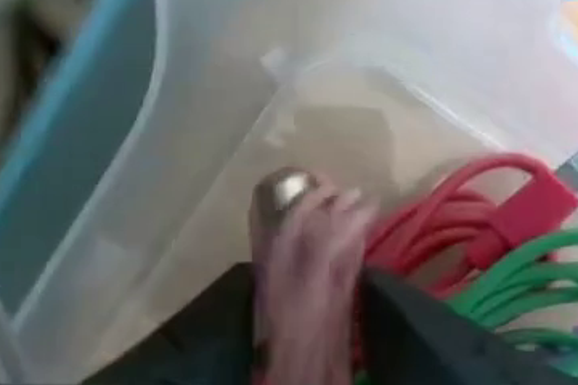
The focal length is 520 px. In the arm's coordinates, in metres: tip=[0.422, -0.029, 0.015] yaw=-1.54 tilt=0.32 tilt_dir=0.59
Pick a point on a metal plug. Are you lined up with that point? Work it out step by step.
Metal plug: pixel (286, 191)
Where the gripper would land: (305, 286)
Error right in the image ≈ -0.004 m
Error up in the image ≈ 0.020 m
Image right, in the arm's axes = (cos(yaw), sin(yaw)) = (cos(-1.54), sin(-1.54)) = (0.031, -1.000)
Image up, in the arm's axes = (-sin(yaw), cos(yaw)) = (1.000, 0.031)
Move = error right × image right + error up × image up = -0.004 × (0.031, -1.000) + 0.020 × (1.000, 0.031) = (0.020, 0.005) m
Target = tip + move = (0.422, -0.029) + (0.020, 0.005) = (0.442, -0.024) m
Length of the move = √(0.020² + 0.005²) = 0.021 m
Lined up (within 0.02 m)? 0.021 ≥ 0.02, so no
